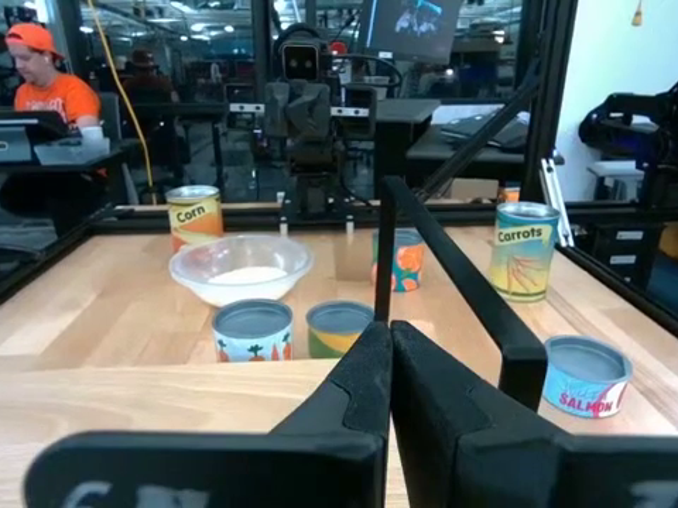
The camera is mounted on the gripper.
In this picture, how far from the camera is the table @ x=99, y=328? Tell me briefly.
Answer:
Somewhere near 0.466m.
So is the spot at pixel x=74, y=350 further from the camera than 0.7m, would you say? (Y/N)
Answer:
N.
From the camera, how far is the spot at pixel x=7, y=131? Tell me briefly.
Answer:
Estimated at 1.783m.
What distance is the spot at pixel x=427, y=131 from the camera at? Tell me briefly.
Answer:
It's 1.257m away.
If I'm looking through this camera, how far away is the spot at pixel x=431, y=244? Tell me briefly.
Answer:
0.171m or so.
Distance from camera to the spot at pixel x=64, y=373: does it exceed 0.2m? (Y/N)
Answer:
Y.
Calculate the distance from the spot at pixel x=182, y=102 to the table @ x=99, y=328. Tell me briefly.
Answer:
Estimated: 3.267m.
